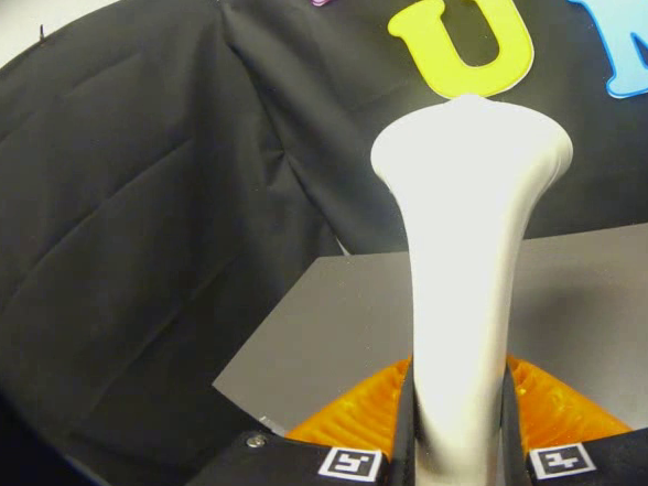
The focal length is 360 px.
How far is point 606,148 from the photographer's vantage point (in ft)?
1.741

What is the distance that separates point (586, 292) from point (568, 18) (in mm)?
616

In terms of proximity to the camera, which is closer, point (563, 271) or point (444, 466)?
point (444, 466)

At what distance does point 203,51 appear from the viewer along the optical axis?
0.907 meters

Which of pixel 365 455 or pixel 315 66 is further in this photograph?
pixel 315 66

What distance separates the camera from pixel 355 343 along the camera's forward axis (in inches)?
15.00

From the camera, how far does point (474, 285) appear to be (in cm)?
11.3

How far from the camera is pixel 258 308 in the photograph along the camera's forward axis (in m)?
1.047

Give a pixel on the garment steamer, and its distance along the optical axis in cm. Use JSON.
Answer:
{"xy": [465, 258], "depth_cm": 11.5}

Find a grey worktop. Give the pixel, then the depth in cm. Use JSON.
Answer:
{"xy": [608, 313], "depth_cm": 20.1}

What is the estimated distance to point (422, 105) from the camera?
75.4 centimetres

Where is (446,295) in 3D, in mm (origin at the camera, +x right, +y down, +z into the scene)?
(41, 21, 116)

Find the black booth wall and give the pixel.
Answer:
(125, 181)

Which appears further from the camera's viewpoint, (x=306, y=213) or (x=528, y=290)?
(x=306, y=213)

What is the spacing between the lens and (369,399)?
117 mm

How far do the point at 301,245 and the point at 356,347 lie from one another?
0.725m

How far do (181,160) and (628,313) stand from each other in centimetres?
99.8

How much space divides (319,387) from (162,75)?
972mm

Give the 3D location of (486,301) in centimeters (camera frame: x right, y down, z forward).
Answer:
(5.4, 2.4, 11.2)

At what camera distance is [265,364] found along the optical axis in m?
0.452
